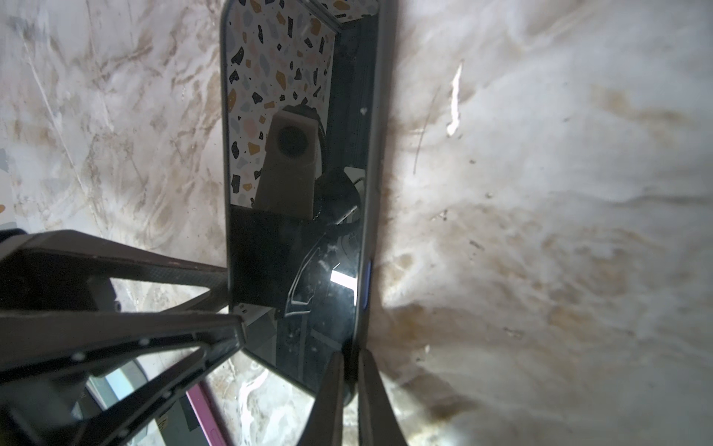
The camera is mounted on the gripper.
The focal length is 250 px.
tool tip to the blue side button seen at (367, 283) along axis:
1.3 cm
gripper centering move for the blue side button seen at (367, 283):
Right by 0.7 cm; up by 2.5 cm
